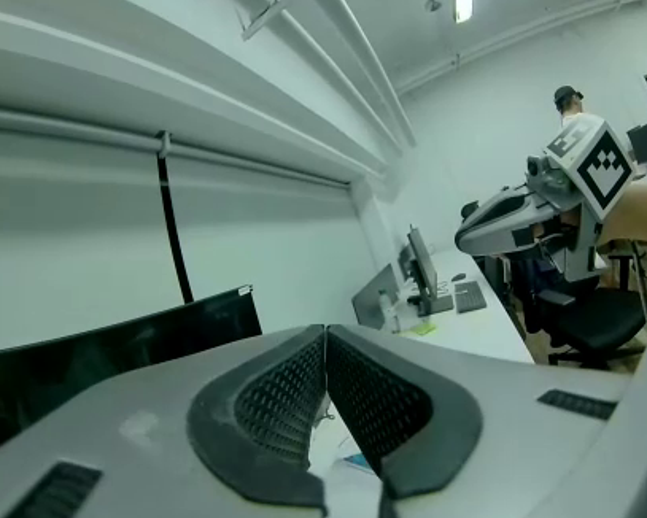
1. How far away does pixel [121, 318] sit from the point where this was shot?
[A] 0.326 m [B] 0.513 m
[B] 0.513 m
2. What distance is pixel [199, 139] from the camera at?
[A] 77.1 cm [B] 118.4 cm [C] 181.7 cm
[A] 77.1 cm
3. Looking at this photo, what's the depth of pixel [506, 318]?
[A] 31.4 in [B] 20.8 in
[A] 31.4 in
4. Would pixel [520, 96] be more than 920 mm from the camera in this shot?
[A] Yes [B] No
[A] Yes
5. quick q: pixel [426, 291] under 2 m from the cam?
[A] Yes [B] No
[A] Yes
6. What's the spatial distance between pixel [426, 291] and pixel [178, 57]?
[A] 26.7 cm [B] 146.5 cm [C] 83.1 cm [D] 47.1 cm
[B] 146.5 cm
